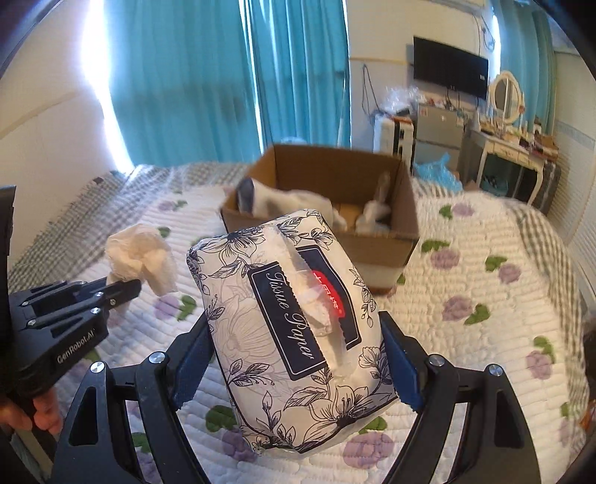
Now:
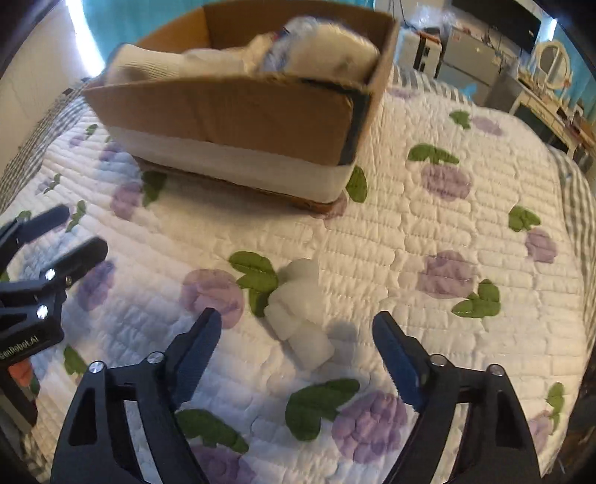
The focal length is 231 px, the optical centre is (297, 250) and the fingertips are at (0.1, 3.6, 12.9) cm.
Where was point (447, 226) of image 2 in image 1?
[450, 283]
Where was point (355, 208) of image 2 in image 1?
[401, 288]
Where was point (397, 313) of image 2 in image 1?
[437, 333]
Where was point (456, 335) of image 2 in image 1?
[470, 333]
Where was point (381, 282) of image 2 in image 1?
[425, 322]
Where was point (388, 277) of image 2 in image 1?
[427, 319]
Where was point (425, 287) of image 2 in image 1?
[447, 318]
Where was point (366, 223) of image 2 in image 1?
[409, 294]
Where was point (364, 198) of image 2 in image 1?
[404, 281]
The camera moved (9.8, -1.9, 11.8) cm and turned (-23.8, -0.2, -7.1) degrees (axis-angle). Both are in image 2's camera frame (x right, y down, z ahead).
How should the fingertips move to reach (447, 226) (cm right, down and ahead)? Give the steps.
Same point in image 1: (450, 283)
Lens distortion: too large to triangulate
Depth by eye ≈ 15.1 cm
Right of the camera ≈ 11.7 cm
Down from the camera ≈ -1.9 cm
Offset = (right, down, depth) - fingertips = (11.7, -1.9, 15.1) - (0.1, 3.6, 12.9) = (11.6, -5.5, 2.2) cm
Would closing now pinch that exact spot? no
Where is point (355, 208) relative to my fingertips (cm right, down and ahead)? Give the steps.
Same point in image 1: (401, 288)
Lens distortion: too large to triangulate
Depth by eye ≈ 16.9 cm
Right of the camera ≈ 4.4 cm
Down from the camera ≈ -3.2 cm
Offset = (right, down, depth) - fingertips = (4.4, -3.2, 16.9) - (0.1, 3.6, 12.9) = (4.3, -6.8, 4.0) cm
Would closing now pinch that exact spot? no
